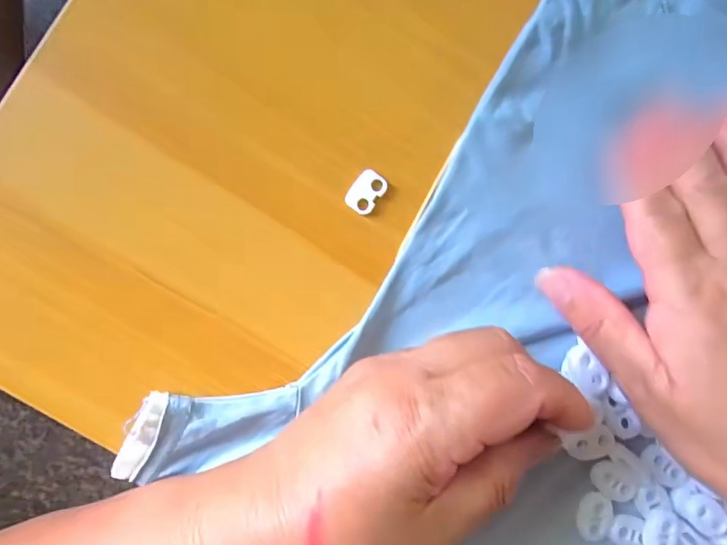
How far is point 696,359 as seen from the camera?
0.164 metres

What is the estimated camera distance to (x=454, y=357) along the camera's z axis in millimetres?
156

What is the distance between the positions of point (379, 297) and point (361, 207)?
39mm

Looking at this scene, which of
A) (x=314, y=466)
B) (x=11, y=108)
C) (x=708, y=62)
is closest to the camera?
(x=314, y=466)

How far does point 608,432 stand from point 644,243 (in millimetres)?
86

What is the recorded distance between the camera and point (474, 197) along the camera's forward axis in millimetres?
204

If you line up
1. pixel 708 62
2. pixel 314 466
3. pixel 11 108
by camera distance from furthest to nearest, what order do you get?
pixel 708 62, pixel 11 108, pixel 314 466

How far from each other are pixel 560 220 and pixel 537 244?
0.053 feet

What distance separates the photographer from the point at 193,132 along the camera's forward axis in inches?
7.89

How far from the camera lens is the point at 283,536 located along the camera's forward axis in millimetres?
141

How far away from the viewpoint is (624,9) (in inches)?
8.23

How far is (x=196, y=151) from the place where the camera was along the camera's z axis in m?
0.201

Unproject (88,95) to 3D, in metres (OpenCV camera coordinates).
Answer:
(-0.111, -0.072, 0.191)

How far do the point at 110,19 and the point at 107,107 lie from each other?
1.34 inches

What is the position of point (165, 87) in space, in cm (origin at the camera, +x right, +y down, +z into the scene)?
(-8.3, -7.7, 19.7)

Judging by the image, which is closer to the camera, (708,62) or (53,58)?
(53,58)

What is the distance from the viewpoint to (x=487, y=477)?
15.5 cm

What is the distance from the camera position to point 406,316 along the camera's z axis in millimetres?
205

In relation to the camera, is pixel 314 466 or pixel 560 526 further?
pixel 560 526

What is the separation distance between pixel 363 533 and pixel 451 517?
0.029 meters

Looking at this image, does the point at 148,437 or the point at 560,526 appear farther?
the point at 560,526

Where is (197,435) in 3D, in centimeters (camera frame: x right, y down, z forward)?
(-6.8, 6.7, 19.4)
